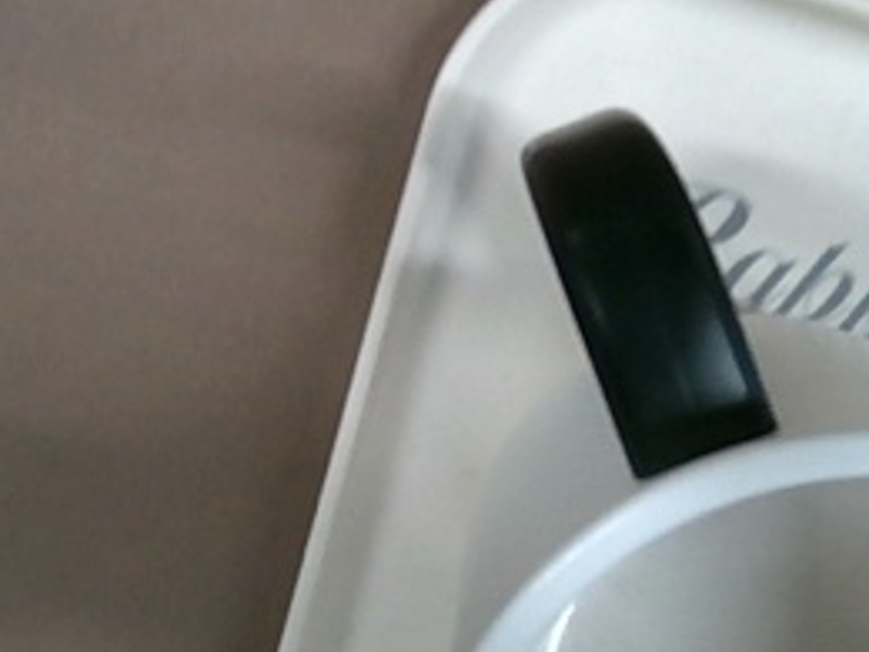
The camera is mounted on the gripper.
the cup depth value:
21.1 cm
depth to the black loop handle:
12.7 cm
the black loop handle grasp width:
1.4 cm
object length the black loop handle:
3.6 cm
